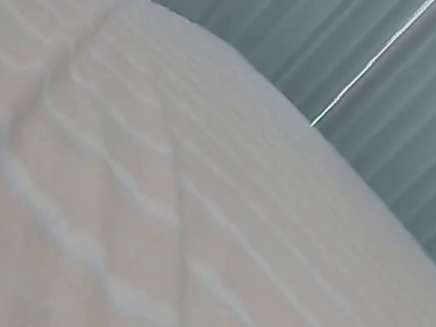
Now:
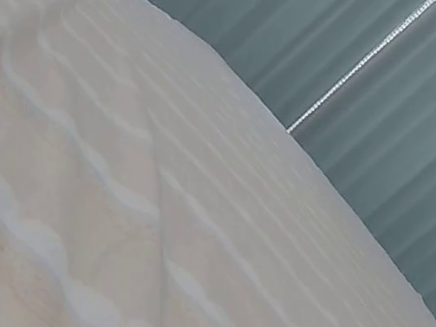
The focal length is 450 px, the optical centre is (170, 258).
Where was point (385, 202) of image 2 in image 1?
[412, 187]
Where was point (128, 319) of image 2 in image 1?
[155, 304]
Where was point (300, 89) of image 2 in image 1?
[324, 79]
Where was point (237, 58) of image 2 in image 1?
[258, 53]
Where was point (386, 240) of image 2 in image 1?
[415, 225]
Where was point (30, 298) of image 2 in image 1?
[81, 291]
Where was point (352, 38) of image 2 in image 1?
[371, 26]
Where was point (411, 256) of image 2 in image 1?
out of view
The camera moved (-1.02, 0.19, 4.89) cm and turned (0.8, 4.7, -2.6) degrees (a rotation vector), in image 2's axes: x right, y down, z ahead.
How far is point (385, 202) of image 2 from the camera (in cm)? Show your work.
Same point in image 1: (412, 187)
Lens distortion: too large to triangulate
Depth by eye ~ 146.4 cm
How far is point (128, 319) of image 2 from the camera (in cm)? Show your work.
Same point in image 1: (155, 304)
Lens distortion: small
Without the rotation = (155, 304) rotated by (-0.8, -4.7, 2.6) degrees = (116, 309)
Parallax in x = 116 - 128 = -12 px
Pixels from centre = 116 - 170 = -54 px
Depth = (focal length * move right - pixels from centre * move ahead) / parallax = (450 * (-1.02) - (-54) * 4.89) / (-12) = (-459 - (-264.06)) / (-12) = -194.94 / (-12) = 16.2 cm
